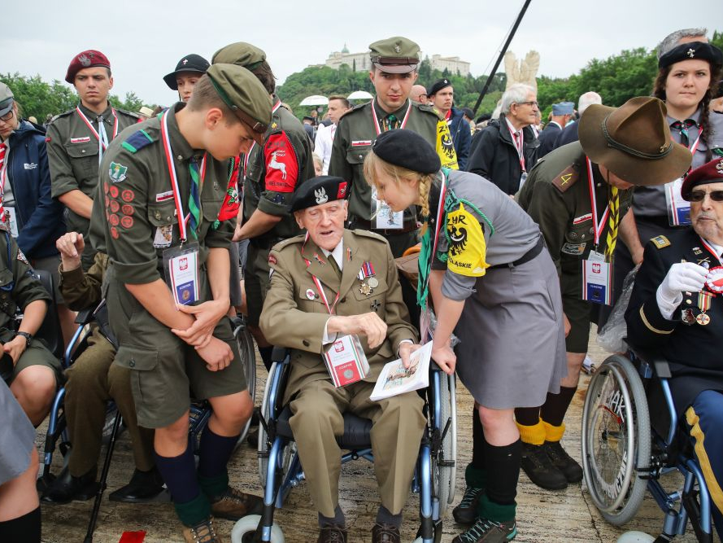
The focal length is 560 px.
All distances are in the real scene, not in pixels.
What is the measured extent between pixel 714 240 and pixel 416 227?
4.82ft

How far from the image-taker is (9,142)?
12.2 feet

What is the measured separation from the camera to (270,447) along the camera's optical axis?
2.32m

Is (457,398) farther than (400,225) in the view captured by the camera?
Yes

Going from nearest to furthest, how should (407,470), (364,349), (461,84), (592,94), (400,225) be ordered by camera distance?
(407,470), (364,349), (400,225), (592,94), (461,84)

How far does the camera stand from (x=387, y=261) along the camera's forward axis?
8.75 ft

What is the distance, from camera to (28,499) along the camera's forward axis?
2.00 metres

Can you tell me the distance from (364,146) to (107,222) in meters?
1.69

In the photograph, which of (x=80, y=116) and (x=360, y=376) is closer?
(x=360, y=376)

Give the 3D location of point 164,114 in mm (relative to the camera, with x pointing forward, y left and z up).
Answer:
(2077, 741, 590)

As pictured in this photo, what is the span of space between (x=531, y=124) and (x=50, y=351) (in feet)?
14.0

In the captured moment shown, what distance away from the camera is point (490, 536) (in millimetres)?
2347

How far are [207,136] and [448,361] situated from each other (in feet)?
4.19

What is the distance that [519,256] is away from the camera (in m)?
2.23

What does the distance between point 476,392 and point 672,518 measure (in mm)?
863

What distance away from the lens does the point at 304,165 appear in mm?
2977

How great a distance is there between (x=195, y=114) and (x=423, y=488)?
161 cm

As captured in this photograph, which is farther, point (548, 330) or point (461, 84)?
point (461, 84)

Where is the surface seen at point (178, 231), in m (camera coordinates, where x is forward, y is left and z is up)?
(2.14, 0.71, 0.15)

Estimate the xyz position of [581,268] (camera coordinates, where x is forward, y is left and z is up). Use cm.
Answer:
(280, -110, 2)

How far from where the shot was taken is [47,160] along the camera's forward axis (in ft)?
12.2

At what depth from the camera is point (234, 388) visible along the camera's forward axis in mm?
2410

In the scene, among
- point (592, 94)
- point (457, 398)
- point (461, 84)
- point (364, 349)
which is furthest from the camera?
point (461, 84)
